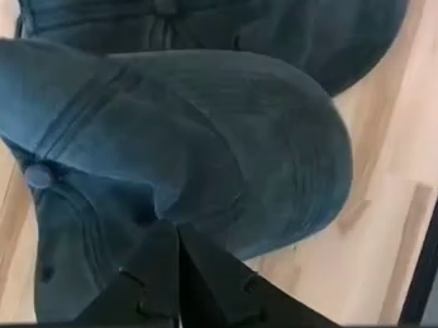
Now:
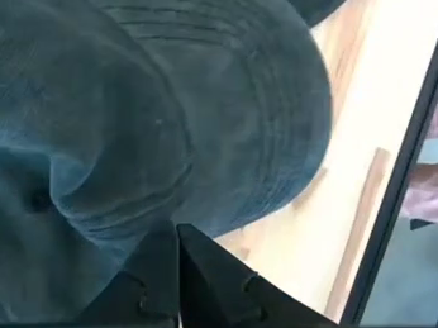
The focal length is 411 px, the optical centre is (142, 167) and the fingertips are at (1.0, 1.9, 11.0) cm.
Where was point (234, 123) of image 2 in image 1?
[275, 167]
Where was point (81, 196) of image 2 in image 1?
[174, 211]
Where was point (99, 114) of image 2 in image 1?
[183, 163]
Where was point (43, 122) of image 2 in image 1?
[147, 168]
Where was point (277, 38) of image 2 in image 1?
[305, 107]
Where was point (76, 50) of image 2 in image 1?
[167, 126]
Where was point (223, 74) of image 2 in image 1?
[265, 133]
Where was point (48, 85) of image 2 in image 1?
[152, 148]
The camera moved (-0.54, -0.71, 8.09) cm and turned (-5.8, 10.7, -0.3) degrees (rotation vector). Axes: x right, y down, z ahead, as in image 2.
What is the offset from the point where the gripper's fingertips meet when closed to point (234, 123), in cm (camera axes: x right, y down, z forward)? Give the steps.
In image 1: (275, 167)
Lens distortion: small
Without the rotation = (275, 167) rotated by (5.8, -10.7, 0.3) degrees = (195, 126)
Parallax in x = 195 − 234 = -39 px
Pixels from centre = 195 − 142 = 53 px
Depth = (focal length × move right − pixels from centre × move ahead) / parallax = (411 × (-0.54) − 53 × 8.09) / (-39) = (-221.94 − 428.77) / (-39) = -650.71 / (-39) = 16.7 cm
Right of the camera = (x − centre x) × depth / focal length = (234 − 142) × 16.7 / 411 = 3.7 cm
Down from the camera = (y − centre y) × depth / focal length = (123 − 167) × 16.7 / 411 = -1.8 cm
Offset = (right, down, depth) − fingertips = (3.7, -1.8, 16.7) − (1.0, 1.9, 11.0) = (2.7, -3.7, 5.7) cm
Between the fingers? no
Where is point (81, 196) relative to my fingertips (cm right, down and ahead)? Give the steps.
In image 1: (174, 211)
Lens distortion: small
Without the rotation = (174, 211) rotated by (5.8, -10.7, 0.3) degrees = (97, 169)
Parallax in y = 169 − 196 = -27 px
Pixels from centre = 169 − 167 = 2 px
Depth = (focal length × move down − pixels from centre × move ahead) / parallax = (411 × (-0.71) − 2 × 8.09) / (-27) = (-291.81 − 16.18) / (-27) = -307.99 / (-27) = 11.4 cm
Right of the camera = (x − centre x) × depth / focal length = (81 − 142) × 11.4 / 411 = -1.7 cm
Down from the camera = (y − centre y) × depth / focal length = (196 − 167) × 11.4 / 411 = 0.8 cm
Offset = (right, down, depth) − fingertips = (-1.7, 0.8, 11.4) − (1.0, 1.9, 11.0) = (-2.7, -1.1, 0.4) cm
Between the fingers? maybe
